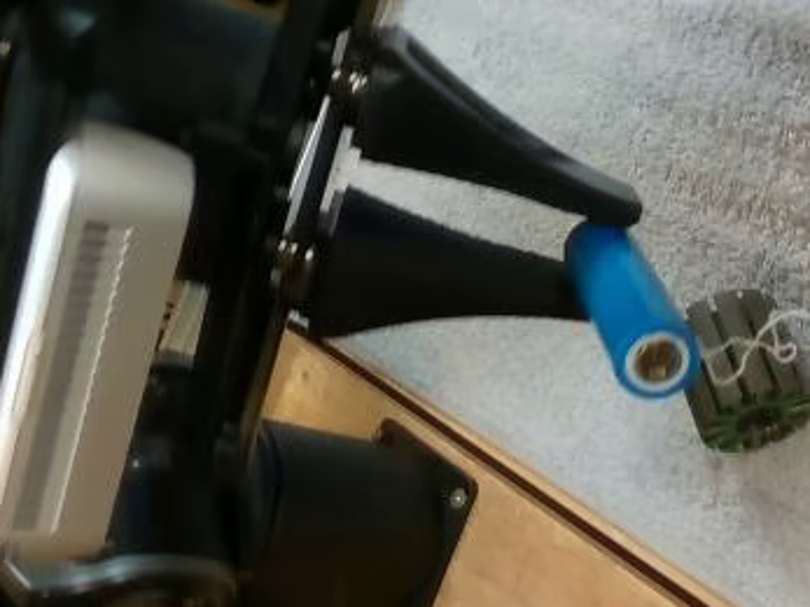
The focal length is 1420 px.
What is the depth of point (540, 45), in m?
0.640
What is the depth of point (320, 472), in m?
0.577
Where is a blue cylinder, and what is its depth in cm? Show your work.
Position in the image: (647, 335)
Edges: (594, 326), (667, 289)
Size in the image = sqrt((667 - 594)^2 + (326 - 289)^2) = 82 px
True size ≈ 1.8 cm
Depth = focal length * true size / size in the image = 1420 * 1.8 / 82 = 31.2 cm
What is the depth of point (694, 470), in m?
0.509
